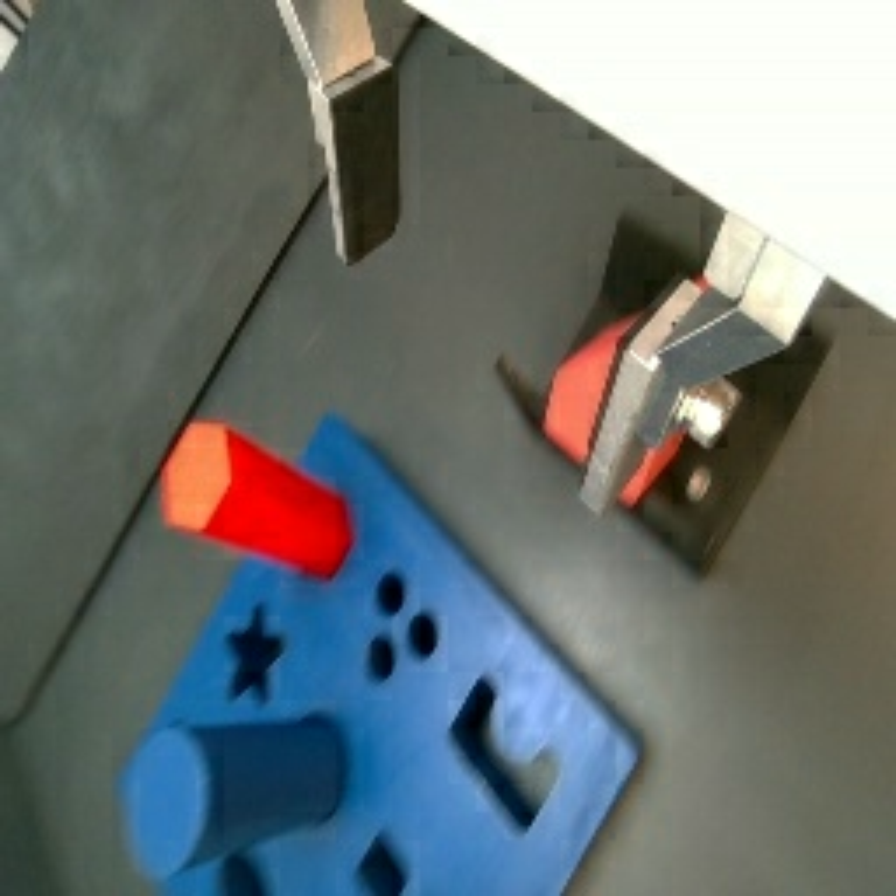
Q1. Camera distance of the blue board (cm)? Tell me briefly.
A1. About 27.9 centimeters from the camera.

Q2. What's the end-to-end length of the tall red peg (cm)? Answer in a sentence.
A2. I make the tall red peg about 10.5 centimeters.

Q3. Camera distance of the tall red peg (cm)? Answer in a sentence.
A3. It's roughly 23.8 centimeters from the lens.

